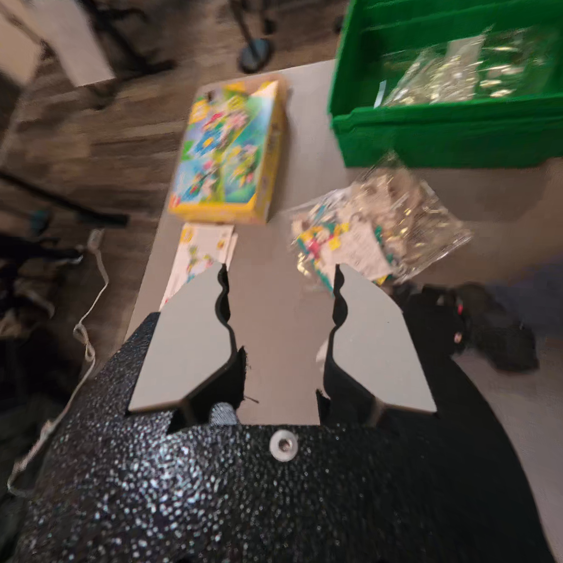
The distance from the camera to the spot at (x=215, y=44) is 173.5 centimeters.
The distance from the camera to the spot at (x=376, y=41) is 39.1 centimeters.
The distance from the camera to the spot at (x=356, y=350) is 7.6 centimeters.
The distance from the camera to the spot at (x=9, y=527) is 141.2 centimeters.
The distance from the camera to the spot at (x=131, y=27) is 217.1 centimeters.
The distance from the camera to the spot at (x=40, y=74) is 262.0 centimeters.
